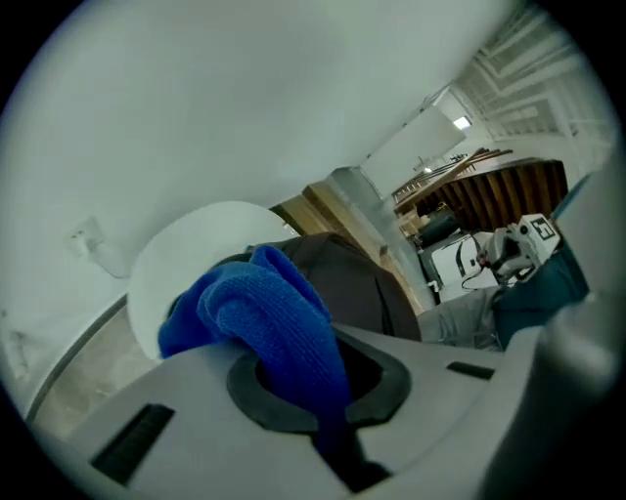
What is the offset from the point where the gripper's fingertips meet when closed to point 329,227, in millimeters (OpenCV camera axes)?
(129, -245, 1146)

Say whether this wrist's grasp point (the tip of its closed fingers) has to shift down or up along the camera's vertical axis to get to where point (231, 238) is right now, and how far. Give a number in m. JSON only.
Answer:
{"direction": "up", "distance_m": 0.072}

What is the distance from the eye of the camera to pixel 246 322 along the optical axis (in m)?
0.063

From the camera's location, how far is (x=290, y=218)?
3.463 feet

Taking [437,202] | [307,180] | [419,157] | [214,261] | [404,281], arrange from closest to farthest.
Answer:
[214,261] → [307,180] → [404,281] → [419,157] → [437,202]

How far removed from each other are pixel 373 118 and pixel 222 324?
1269 mm

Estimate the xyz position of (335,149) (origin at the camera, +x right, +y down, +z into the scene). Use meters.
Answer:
(0.148, -0.675, 0.885)

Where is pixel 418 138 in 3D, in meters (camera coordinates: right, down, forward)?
(1.857, -1.973, 1.912)

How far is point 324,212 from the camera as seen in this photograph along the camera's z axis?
1.263m

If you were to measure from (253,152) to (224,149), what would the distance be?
116 millimetres

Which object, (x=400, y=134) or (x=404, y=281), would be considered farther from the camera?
(x=400, y=134)

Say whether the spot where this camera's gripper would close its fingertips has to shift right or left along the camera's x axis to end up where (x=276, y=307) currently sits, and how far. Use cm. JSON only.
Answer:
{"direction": "left", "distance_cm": 2.4}

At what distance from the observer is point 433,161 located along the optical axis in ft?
6.249

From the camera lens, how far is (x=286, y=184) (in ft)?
2.725

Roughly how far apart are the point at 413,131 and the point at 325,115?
9.086 feet

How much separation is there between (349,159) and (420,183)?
204.6 cm

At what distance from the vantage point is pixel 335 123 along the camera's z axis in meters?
0.570

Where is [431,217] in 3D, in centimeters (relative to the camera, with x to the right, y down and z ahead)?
(220.1, -59.4, 227.9)

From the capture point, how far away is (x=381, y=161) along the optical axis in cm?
238.8

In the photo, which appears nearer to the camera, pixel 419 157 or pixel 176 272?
pixel 176 272

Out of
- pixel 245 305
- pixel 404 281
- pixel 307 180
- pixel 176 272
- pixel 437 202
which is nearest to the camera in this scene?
pixel 245 305

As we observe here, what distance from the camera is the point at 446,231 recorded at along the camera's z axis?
6.977 ft

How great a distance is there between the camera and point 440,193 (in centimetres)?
234.0

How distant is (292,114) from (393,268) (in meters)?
1.454

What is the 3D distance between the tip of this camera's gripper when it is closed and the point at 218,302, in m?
0.076

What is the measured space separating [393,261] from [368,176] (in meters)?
1.980

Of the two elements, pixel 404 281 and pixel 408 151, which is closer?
pixel 404 281
